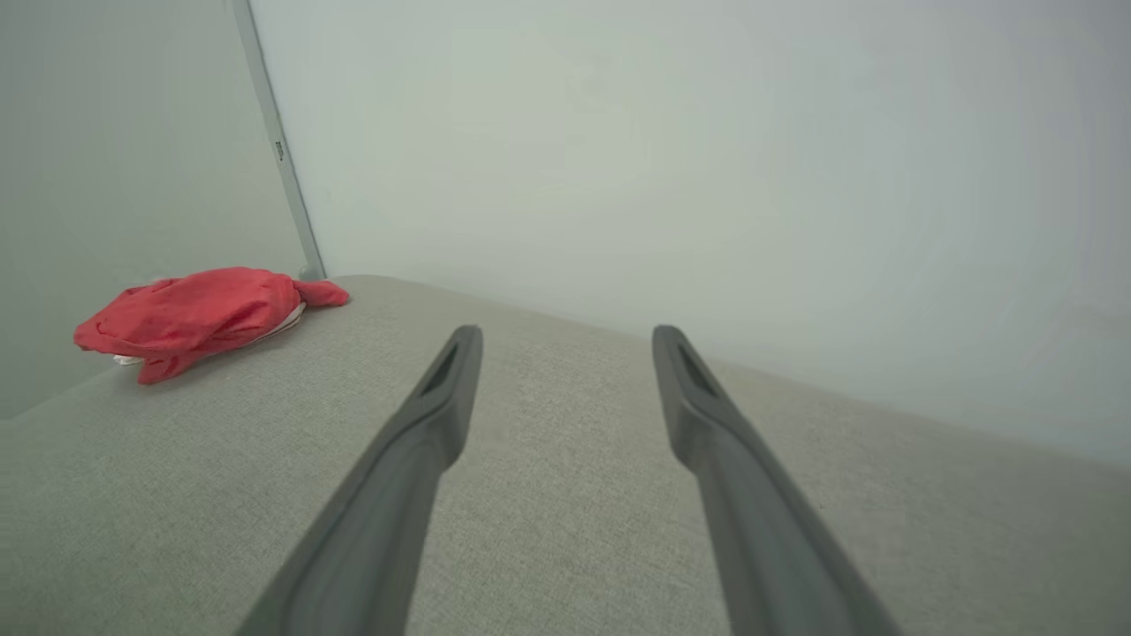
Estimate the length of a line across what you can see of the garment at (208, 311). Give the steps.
Actual size: about 8.4 cm
Endpoints: (192, 274), (225, 350)
Size in pixels = sqrt((225 - 192)^2 + (350 - 274)^2) = 83 px
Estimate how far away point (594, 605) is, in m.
0.221
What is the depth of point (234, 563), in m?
0.245
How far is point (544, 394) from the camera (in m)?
0.373
